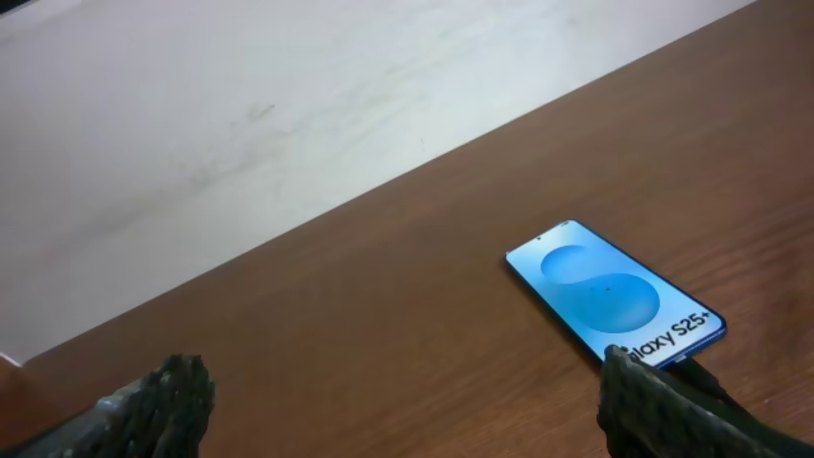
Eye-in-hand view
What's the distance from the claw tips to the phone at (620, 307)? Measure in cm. 23.8 centimetres.
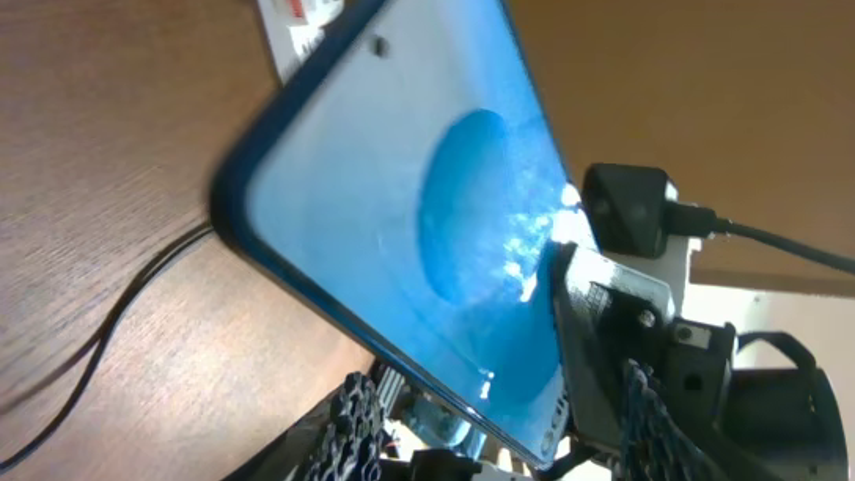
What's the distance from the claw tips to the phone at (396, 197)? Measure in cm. 4.2 centimetres.
